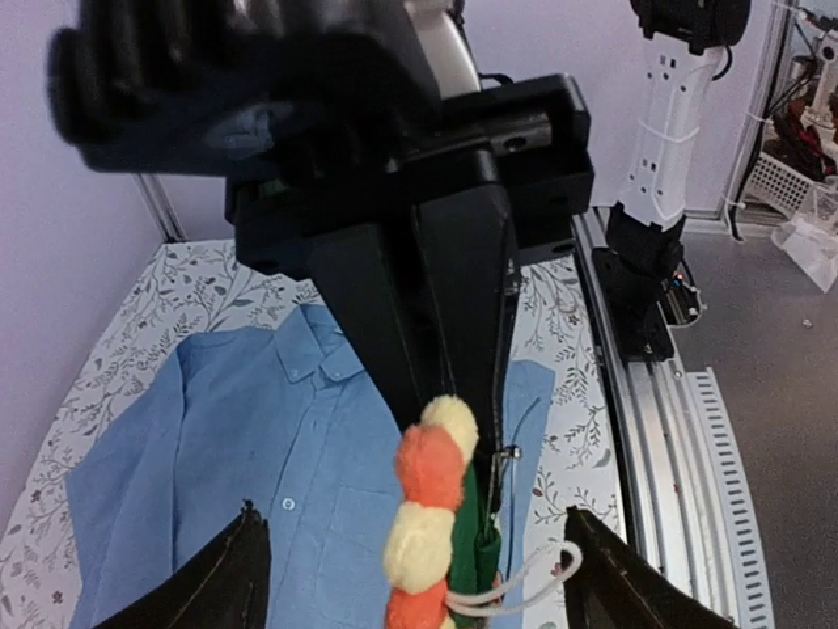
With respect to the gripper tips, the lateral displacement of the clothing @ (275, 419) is 14.9 cm to the left.
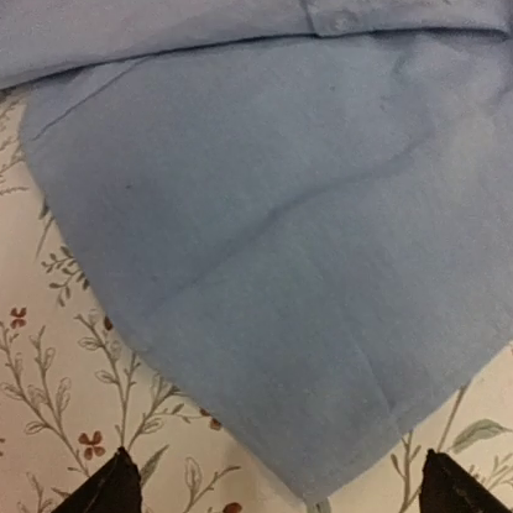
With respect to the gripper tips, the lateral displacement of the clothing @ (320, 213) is 1.7 cm to the right.
